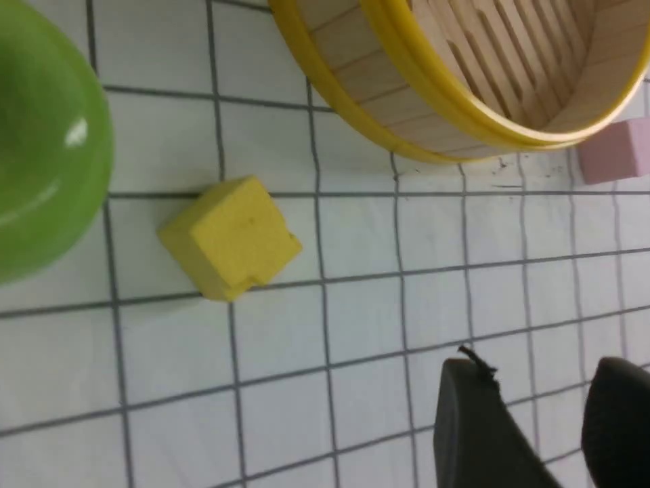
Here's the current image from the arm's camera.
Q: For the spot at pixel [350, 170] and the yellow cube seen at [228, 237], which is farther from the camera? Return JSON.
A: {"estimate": "spot at pixel [350, 170]"}
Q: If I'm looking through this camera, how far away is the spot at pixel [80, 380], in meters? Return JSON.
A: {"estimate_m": 0.222}
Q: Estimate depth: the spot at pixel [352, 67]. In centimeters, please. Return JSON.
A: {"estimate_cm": 25.9}
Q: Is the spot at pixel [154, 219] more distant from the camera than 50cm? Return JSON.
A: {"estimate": false}
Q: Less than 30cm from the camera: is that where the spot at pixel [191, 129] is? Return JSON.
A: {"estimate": true}
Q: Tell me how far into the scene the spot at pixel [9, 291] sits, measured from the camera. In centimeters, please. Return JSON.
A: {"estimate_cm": 20.8}
